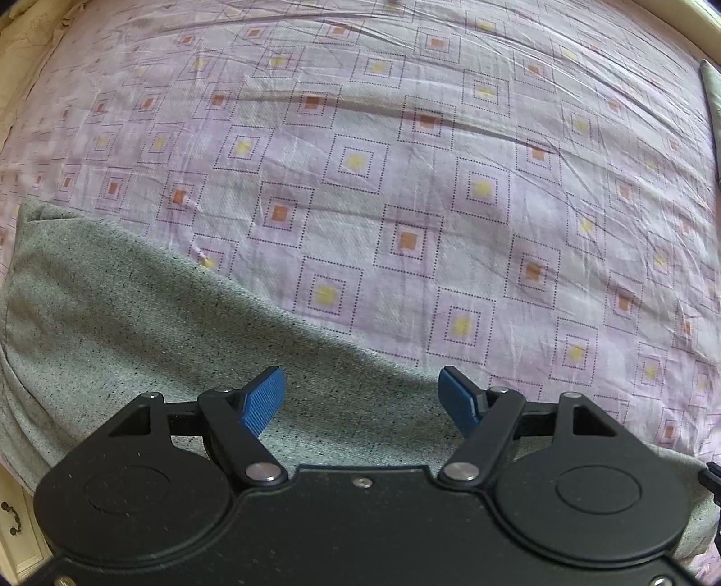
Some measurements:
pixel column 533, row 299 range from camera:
19.0cm
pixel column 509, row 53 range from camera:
20.6cm
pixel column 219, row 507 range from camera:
4.8cm
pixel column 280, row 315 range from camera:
18.5cm
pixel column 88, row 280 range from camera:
18.2cm
